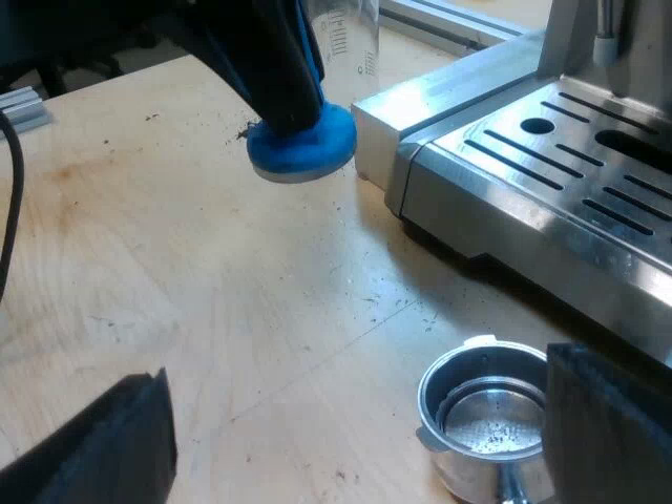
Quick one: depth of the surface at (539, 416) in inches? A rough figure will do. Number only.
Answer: 11
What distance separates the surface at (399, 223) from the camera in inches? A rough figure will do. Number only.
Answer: 16
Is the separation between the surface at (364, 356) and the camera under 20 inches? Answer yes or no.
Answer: Yes
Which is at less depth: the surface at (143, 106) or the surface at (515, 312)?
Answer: surface at (515, 312)
